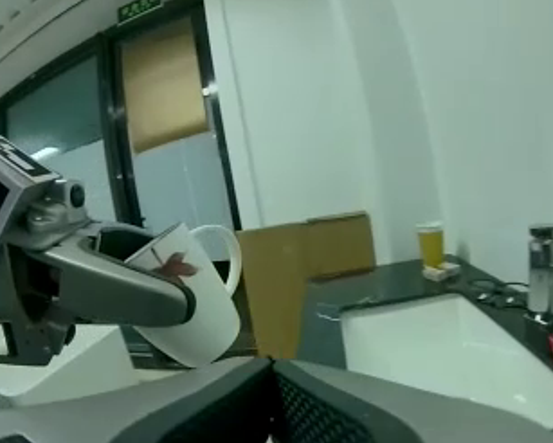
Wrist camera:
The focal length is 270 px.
depth of point <254, 152>:
1.28 m
the cup at <199, 334> distance from lens:
0.16 m
point <188, 22> vs point <361, 6> farther:
Point <188, 22>
line length the cup at <199, 334> to point <444, 31>:
0.84 m
point <361, 6>–point <391, 180> distance:
0.64 m
real distance point <159, 6> to point <92, 112>:
0.96 m
point <159, 6> observed depth:
1.32 m
